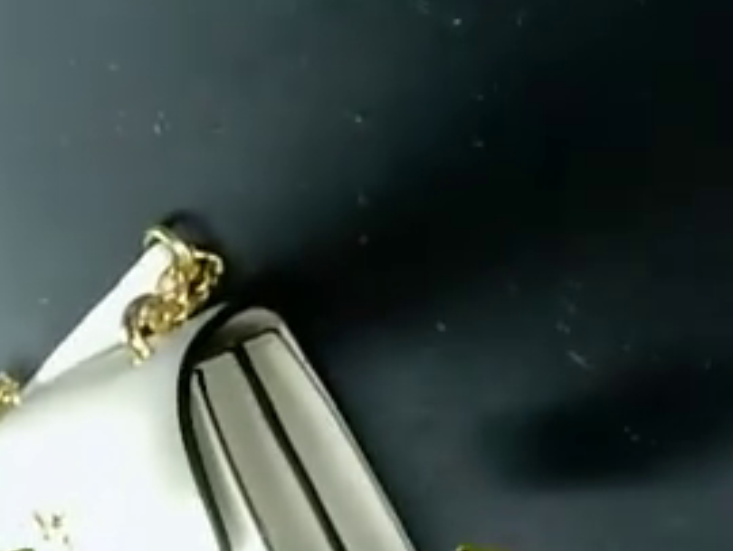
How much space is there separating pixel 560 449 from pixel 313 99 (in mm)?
107

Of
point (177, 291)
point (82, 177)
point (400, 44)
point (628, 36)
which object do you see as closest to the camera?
point (628, 36)

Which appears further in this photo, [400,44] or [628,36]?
[400,44]

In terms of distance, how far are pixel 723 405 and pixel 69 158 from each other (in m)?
0.217

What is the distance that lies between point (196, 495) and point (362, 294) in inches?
2.60

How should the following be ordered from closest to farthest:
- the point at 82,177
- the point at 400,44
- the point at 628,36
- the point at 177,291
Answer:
the point at 628,36 → the point at 400,44 → the point at 177,291 → the point at 82,177

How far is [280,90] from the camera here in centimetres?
14.2

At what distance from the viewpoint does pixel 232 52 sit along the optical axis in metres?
0.144

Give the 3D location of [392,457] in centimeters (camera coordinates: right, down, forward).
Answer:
(0.9, 5.3, 16.4)

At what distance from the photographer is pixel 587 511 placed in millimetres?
139

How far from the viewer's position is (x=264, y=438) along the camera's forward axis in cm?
14.0

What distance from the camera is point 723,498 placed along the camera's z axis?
0.119 meters

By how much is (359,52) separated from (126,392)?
104 mm

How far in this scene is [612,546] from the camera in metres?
0.138

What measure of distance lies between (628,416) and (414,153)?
80mm

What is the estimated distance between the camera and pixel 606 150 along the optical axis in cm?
11.3

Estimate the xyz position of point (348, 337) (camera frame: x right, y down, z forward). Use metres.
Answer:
(-0.005, 0.017, 0.157)

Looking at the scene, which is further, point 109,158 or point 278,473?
point 109,158

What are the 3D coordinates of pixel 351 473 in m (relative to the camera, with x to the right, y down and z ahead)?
(-0.003, 0.056, 0.157)

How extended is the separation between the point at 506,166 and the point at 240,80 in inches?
2.87

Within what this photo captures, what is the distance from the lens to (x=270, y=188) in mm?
153

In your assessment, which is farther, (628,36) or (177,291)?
(177,291)

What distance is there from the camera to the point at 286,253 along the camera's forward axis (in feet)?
0.516
